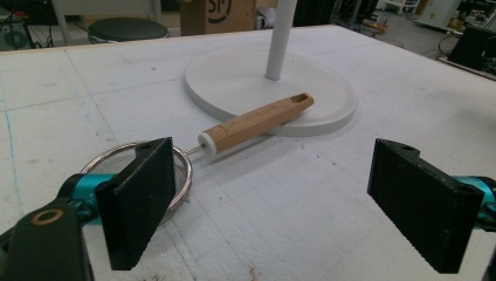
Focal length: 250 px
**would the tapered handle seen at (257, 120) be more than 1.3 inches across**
nope

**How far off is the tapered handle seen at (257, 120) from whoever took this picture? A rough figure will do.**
0.21 meters

